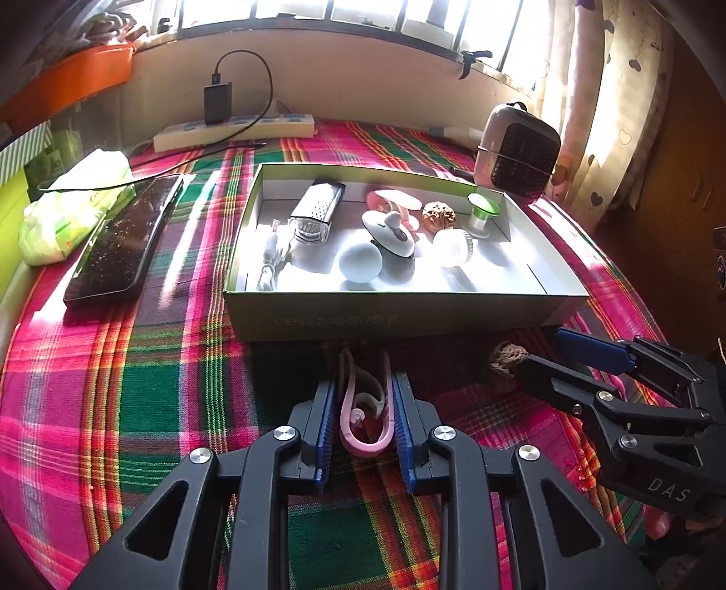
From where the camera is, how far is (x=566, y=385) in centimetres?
9.6

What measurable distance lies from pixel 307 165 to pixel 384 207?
2.84 inches

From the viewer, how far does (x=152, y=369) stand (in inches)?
4.41

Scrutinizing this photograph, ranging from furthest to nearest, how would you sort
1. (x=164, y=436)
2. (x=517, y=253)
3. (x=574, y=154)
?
1. (x=574, y=154)
2. (x=517, y=253)
3. (x=164, y=436)

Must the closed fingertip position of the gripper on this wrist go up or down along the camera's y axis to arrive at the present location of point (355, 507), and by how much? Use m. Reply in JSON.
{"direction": "down", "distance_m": 0.047}

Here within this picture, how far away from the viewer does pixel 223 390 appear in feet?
0.38

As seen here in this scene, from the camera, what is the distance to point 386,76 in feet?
1.35

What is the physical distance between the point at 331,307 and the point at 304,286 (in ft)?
0.16

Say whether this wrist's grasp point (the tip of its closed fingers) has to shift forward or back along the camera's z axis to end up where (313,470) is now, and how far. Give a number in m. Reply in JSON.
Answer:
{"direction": "back", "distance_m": 0.062}

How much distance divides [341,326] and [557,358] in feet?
0.52

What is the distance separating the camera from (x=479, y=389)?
0.14 m

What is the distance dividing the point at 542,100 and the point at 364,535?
0.74 meters

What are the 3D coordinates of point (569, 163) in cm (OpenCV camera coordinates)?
(41.5, -29.2, 39.0)

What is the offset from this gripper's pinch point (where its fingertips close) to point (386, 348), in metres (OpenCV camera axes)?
(0.013, -0.014, 0.017)

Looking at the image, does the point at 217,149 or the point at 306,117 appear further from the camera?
the point at 306,117

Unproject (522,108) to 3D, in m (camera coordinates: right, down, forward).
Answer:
(0.238, -0.299, 0.286)

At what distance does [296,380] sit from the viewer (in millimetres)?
128

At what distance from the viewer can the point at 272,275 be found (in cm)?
15.6

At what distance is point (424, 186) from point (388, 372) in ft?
0.61

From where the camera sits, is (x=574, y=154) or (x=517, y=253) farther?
(x=574, y=154)

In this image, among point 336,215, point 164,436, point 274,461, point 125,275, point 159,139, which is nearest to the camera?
point 274,461

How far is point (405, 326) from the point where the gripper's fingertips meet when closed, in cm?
3.7

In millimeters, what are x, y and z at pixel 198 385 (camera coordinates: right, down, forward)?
(-79, 37, 115)

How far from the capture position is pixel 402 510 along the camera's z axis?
96mm

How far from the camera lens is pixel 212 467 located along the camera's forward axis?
61 millimetres

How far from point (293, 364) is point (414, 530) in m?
0.10

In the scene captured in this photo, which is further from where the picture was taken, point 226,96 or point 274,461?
point 226,96
